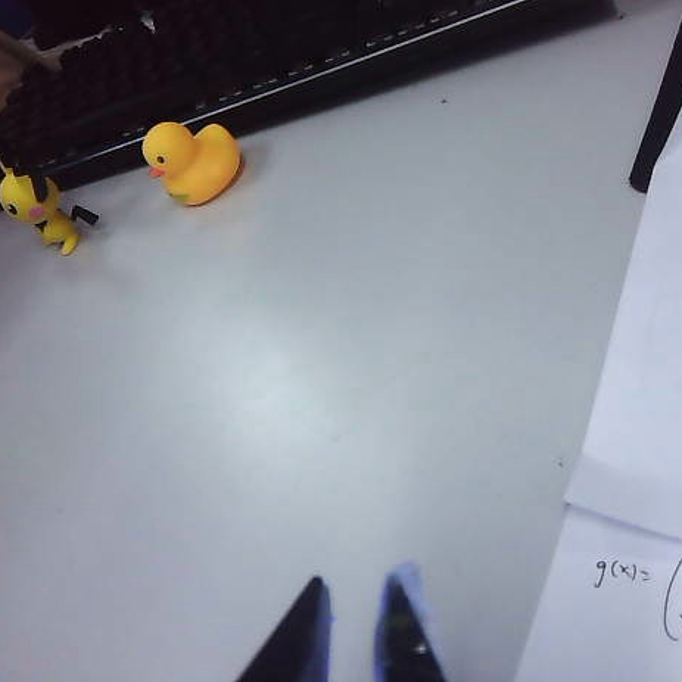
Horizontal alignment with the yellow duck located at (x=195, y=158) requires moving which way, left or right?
left
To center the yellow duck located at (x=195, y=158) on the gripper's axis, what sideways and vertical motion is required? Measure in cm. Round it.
left 12 centimeters; down 3 centimeters
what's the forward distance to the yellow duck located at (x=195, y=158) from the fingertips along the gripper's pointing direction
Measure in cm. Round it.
about 29 centimeters
